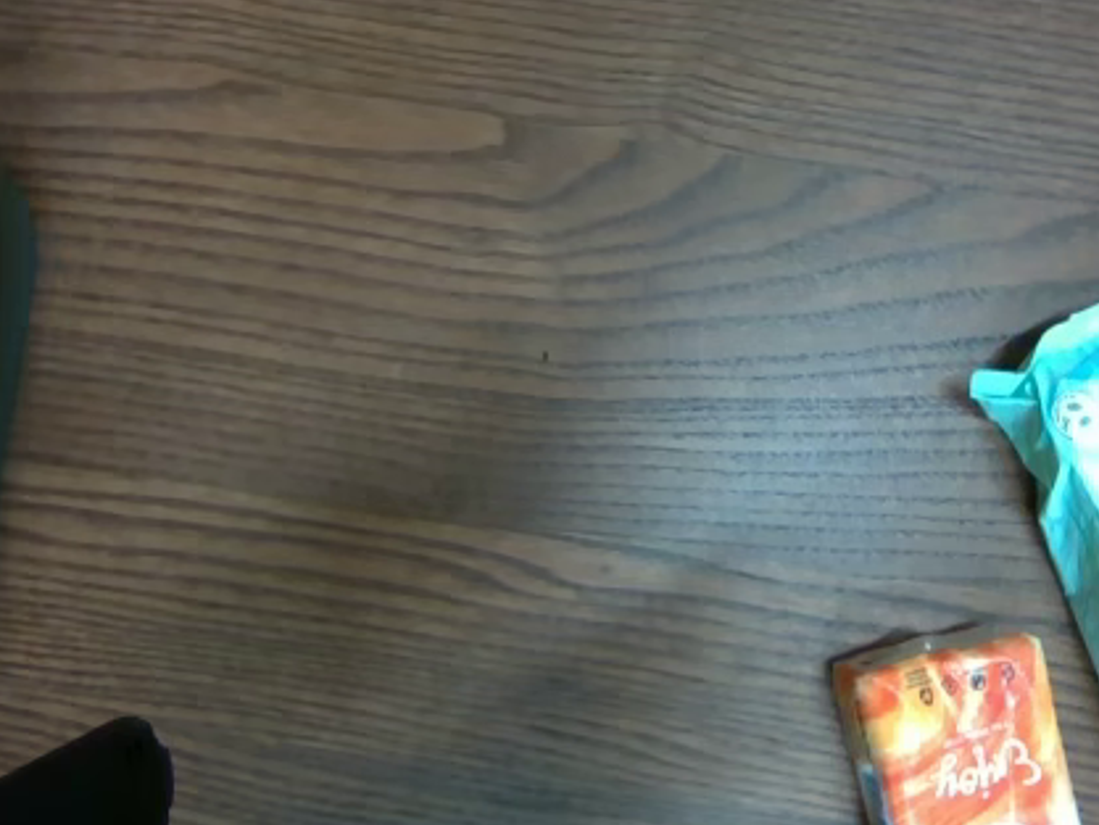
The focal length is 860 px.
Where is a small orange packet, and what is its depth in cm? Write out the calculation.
Pixel: (944, 697)
Endpoints: (866, 806), (1062, 765)
Apparent size = √((1062 - 866)² + (806 - 765)²) = 200 px
Real size ≈ 5.3 cm
Distance from the camera = focal length · real size / apparent size = 860 · 5.3 / 200 = 22.8 cm
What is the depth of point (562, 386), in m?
0.255
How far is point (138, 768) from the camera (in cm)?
8.6
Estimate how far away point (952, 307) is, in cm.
25.7
